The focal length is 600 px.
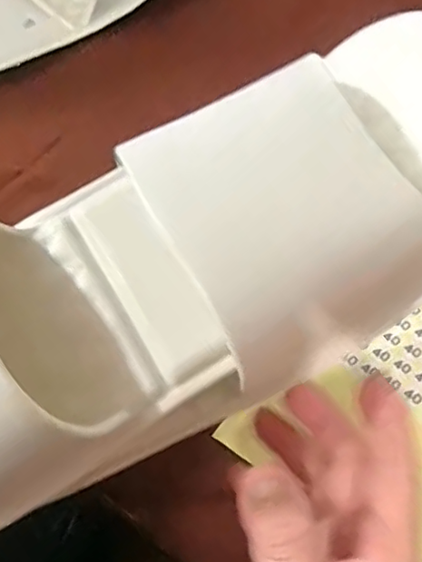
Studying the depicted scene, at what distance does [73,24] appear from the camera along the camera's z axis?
51.9cm

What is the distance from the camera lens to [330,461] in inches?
10.07

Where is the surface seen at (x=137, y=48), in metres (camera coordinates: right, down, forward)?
(-0.066, -0.195, 0.541)

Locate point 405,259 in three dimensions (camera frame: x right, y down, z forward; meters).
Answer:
(0.068, -0.006, 0.223)

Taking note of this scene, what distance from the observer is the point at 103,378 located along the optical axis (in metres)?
0.225

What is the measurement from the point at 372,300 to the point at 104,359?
10.2cm

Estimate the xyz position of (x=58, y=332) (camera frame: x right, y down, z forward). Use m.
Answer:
(-0.061, 0.021, 0.231)

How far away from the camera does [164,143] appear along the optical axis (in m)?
0.243

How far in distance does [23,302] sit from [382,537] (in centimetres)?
16.3

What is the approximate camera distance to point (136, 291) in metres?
0.230

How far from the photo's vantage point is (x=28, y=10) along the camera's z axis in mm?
529

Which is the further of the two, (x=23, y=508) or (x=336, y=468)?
(x=336, y=468)

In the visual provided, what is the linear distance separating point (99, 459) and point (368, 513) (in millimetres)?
104

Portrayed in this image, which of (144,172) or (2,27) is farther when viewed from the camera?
(2,27)

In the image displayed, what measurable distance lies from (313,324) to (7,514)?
0.139 m

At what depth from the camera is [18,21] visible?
51.2cm

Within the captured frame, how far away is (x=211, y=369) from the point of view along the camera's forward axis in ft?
0.727

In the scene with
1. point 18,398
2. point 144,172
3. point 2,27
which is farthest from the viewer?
point 2,27

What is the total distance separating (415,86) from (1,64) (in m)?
0.350

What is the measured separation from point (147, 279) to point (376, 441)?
113 mm

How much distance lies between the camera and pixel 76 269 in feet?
0.773

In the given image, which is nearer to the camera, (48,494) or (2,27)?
(48,494)

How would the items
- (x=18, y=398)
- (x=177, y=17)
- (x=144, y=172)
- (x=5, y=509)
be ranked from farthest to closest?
(x=177, y=17), (x=144, y=172), (x=5, y=509), (x=18, y=398)
